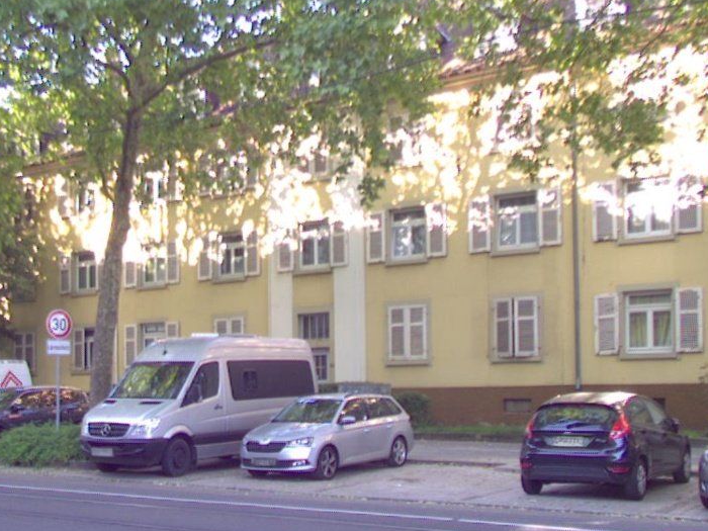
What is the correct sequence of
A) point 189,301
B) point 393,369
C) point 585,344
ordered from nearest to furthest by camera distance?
point 585,344
point 393,369
point 189,301

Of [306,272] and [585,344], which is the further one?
[306,272]

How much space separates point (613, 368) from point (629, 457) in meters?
13.7

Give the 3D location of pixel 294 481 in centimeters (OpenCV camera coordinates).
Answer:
(-105, 371, 1766)

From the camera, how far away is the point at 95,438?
58.5 feet

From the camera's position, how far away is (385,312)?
3114cm

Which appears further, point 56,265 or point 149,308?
point 56,265

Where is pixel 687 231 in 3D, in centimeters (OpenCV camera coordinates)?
(821, -77, 2709)

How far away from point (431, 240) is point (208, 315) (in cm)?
857

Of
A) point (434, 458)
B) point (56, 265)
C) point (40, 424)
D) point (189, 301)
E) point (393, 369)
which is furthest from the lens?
point (56, 265)

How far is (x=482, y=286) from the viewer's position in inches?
1170

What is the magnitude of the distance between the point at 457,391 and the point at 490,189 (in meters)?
5.69

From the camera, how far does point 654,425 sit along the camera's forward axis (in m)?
15.4

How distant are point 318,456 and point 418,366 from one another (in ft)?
44.1

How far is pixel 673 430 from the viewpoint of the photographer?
16.1 meters

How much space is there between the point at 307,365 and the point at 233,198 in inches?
539

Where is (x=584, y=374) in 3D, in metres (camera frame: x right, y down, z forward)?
(6.04, 2.89, 28.01)

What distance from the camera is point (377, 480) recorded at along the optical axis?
707 inches

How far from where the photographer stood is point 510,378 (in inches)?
1143

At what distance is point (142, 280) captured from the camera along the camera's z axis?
36.5 metres

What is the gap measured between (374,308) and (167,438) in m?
14.4

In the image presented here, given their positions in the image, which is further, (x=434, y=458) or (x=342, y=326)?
(x=342, y=326)

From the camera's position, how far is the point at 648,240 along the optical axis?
90.4 ft
